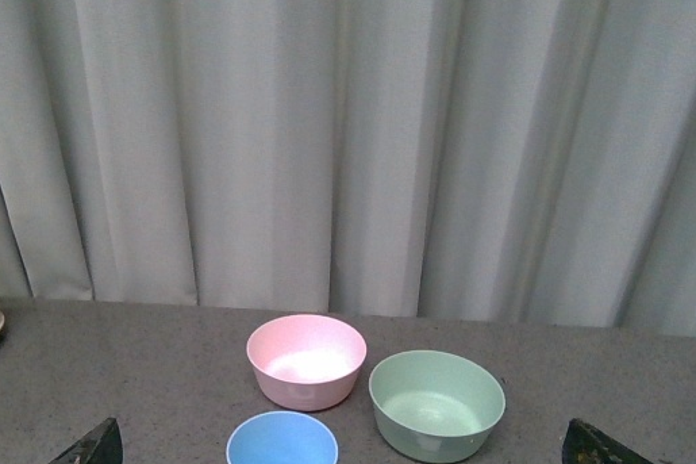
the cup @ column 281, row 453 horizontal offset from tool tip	Left by 13 mm.
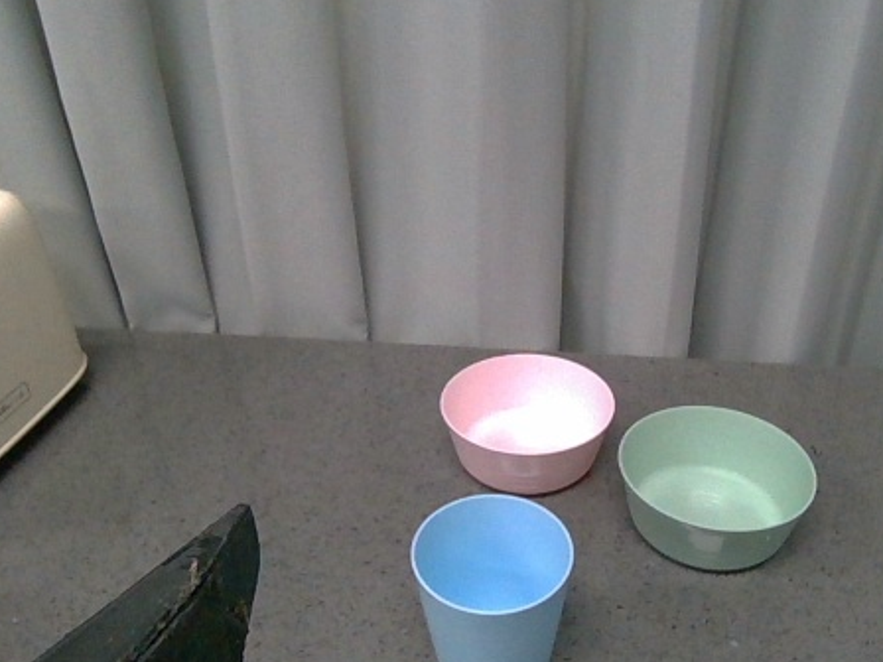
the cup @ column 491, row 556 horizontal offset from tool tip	Left by 13 mm.
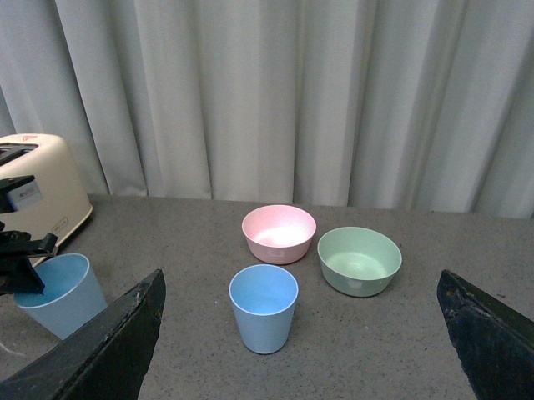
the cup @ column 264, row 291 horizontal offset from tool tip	Left by 13 mm.
